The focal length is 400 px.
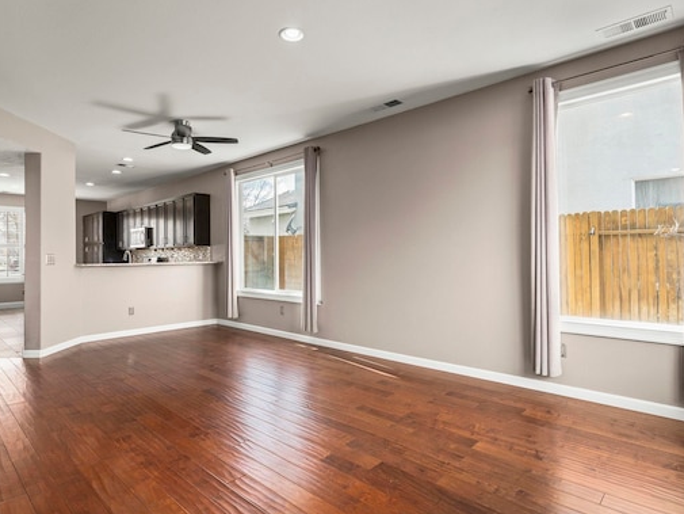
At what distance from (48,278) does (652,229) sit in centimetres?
623

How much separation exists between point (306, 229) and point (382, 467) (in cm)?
354

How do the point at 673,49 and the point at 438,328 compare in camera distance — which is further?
the point at 438,328

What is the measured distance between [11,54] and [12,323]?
19.0 ft

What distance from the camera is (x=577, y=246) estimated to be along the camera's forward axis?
3620 millimetres

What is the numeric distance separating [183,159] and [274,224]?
1.82 metres

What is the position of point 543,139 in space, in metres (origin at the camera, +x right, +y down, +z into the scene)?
(1.70, -1.00, 3.57)

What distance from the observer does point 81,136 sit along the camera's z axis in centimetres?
491

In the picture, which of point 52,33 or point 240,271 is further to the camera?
point 240,271

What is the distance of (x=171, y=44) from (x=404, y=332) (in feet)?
11.7

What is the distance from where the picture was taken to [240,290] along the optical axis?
6589mm

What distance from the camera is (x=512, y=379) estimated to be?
3833 mm

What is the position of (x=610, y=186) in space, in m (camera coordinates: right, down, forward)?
(2.18, -0.58, 3.49)

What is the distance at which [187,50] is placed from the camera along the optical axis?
304 cm

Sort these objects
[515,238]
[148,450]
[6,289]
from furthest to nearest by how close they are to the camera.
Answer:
[6,289]
[515,238]
[148,450]

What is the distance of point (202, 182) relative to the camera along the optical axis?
7345 mm

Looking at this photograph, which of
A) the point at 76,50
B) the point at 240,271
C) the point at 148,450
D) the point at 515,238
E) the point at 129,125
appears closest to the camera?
the point at 148,450

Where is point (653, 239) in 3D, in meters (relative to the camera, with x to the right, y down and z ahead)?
(2.39, -0.13, 3.31)

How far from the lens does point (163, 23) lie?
266cm

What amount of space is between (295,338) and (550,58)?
4302 mm

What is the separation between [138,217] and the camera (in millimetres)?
8564

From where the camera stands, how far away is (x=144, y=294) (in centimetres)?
601

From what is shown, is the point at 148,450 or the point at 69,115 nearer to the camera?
the point at 148,450
